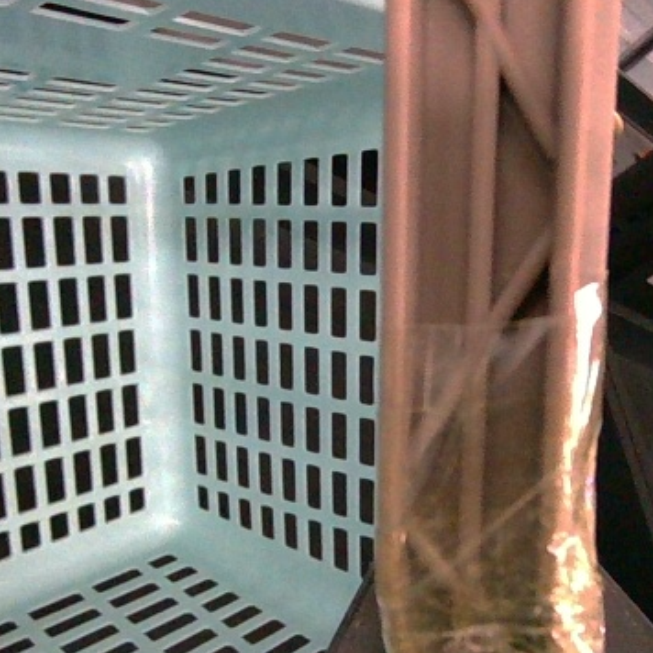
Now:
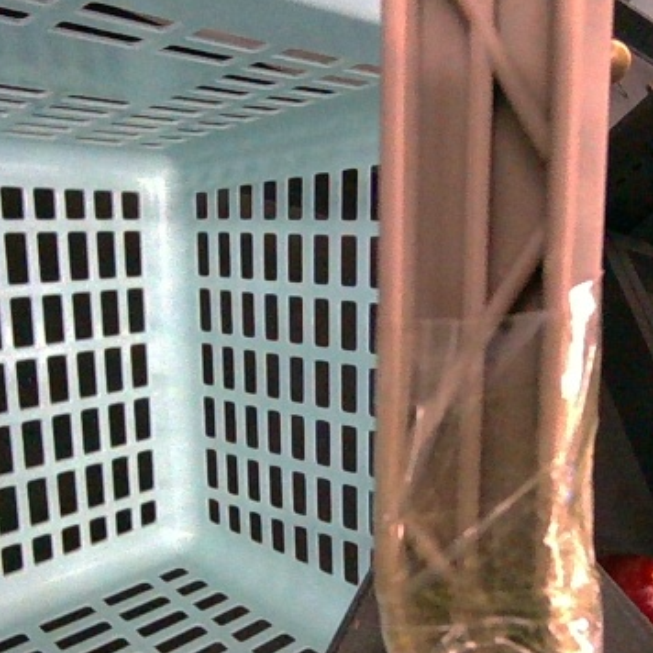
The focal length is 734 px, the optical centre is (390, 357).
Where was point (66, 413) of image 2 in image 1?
[53, 400]
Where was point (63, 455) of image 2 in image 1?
[50, 442]
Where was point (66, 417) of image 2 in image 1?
[53, 404]
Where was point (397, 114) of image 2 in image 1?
moved
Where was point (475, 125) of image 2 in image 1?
moved
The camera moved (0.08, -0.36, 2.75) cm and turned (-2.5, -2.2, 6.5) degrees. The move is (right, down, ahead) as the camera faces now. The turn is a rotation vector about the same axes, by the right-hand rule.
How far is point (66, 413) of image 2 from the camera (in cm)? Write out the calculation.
In image 1: (53, 400)
Lens distortion: small
With the camera's turn undone = (53, 400) rotated by (2.5, 2.2, -6.5) degrees = (92, 403)
Shift in x = 92 - 66 = 26 px
Pixels from centre = 92 - 390 = -298 px
Depth = (focal length * move right - pixels from centre * move ahead) / shift = (734 * 0.08 - (-298) * 2.75) / 26 = (58.72 - (-819.5)) / 26 = 878.22 / 26 = 33.8 cm
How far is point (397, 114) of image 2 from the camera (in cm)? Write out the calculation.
In image 1: it moved, so can't triangulate
Estimated depth ≈ 6.8 cm
